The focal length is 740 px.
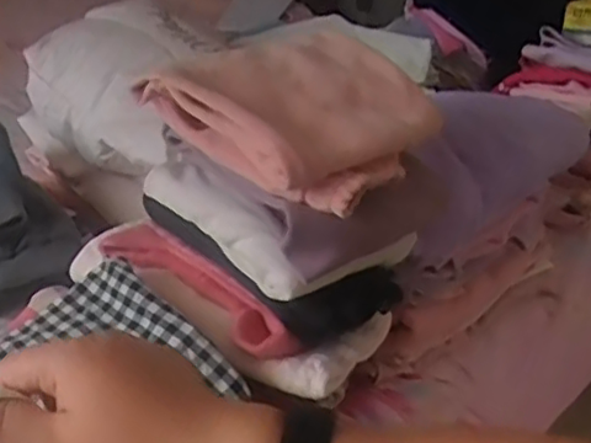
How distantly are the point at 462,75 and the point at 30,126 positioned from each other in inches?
28.24

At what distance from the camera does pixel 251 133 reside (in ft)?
1.80

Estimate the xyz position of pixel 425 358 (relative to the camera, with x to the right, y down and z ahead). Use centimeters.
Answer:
(14.7, 15.5, 84.2)

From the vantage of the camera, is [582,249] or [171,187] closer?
[171,187]

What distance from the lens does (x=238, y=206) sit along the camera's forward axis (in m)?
0.65

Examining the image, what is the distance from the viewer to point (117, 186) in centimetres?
95.1

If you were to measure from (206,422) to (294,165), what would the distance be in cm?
25.8

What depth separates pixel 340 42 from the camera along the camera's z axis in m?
0.66

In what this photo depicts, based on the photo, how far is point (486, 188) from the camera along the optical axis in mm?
811

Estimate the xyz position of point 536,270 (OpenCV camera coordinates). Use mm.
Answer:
(317, 64, 986)

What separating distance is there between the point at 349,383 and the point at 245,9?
1192mm

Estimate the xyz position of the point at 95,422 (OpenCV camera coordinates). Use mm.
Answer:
(-87, 88, 323)

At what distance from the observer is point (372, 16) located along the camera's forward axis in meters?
2.31

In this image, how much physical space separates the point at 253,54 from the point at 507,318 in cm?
48.5

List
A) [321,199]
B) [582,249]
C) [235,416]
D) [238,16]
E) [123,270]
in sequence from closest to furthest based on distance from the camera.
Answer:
[235,416]
[321,199]
[123,270]
[582,249]
[238,16]

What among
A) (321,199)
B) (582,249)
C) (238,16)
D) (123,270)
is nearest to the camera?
(321,199)

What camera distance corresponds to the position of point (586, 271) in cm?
103.3

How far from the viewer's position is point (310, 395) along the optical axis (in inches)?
24.44

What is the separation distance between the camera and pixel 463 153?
2.611ft

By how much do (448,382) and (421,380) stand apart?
45mm

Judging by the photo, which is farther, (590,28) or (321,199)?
(590,28)

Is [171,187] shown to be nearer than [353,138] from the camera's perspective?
No

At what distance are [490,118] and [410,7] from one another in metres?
0.53
